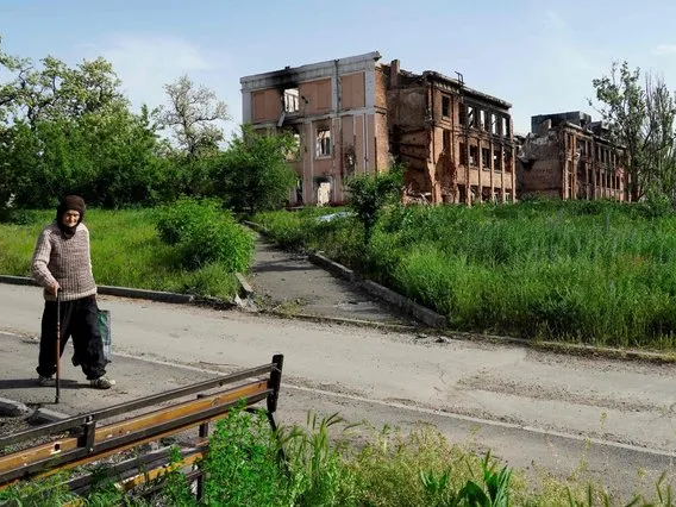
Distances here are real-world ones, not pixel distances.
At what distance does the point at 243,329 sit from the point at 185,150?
48.9 metres

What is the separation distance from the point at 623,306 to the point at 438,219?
27.1 ft

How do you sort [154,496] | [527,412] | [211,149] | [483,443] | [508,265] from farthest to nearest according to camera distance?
[211,149] > [508,265] > [527,412] > [483,443] > [154,496]

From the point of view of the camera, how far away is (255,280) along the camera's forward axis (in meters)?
16.0

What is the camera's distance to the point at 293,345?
10.1m

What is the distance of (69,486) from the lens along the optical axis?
3.16 metres

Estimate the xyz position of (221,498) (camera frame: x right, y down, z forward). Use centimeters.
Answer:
(-54, 113, 331)

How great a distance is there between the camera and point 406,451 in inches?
161

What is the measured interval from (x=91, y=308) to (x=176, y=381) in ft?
4.05

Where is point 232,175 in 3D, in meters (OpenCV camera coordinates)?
(-4.42, -3.27, 29.93)

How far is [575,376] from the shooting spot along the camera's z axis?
8.42m

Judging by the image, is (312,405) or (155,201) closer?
(312,405)

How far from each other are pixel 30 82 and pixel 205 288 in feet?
143

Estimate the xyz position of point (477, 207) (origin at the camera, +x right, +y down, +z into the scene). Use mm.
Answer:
(5590, -1833, 28748)

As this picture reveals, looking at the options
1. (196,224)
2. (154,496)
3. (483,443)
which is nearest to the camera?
(154,496)

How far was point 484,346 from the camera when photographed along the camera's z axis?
10.1 metres

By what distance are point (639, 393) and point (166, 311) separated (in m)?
8.28

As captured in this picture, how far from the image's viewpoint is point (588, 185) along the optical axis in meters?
71.7

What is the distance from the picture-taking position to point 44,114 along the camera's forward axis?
5138 centimetres

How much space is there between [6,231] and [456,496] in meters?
26.0

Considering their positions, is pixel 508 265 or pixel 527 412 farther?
pixel 508 265

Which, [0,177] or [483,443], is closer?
[483,443]

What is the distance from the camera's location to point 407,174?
153 ft
